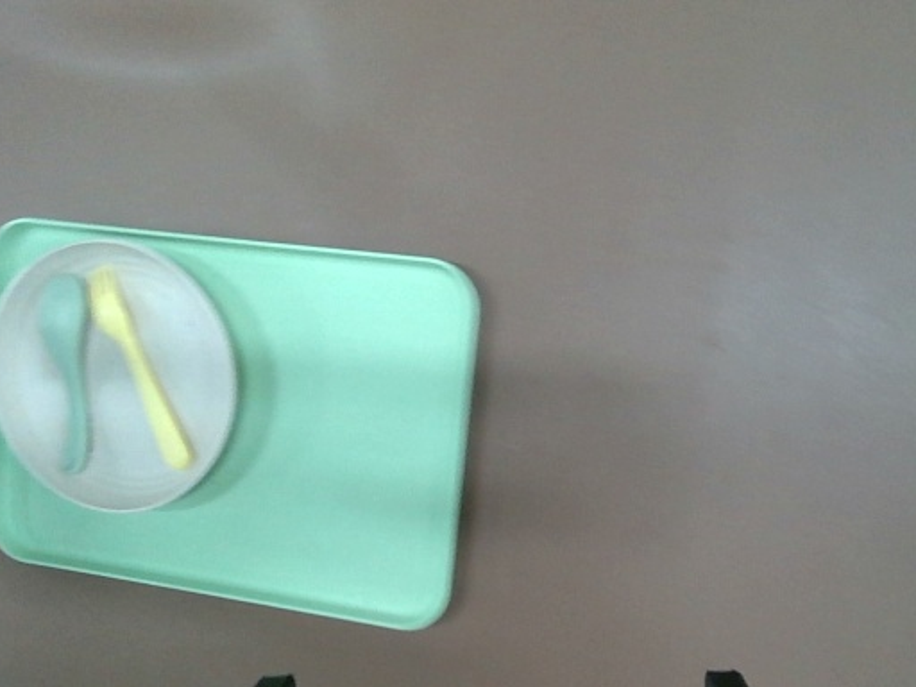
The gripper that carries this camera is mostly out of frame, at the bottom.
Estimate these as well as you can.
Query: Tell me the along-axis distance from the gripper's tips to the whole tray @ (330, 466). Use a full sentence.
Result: Ignoring sideways offset, the whole tray @ (330, 466) is ahead of the fingertips along the approach axis by 34.4 centimeters.
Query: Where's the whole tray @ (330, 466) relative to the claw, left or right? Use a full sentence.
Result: The lateral correction needed for the whole tray @ (330, 466) is to the left.
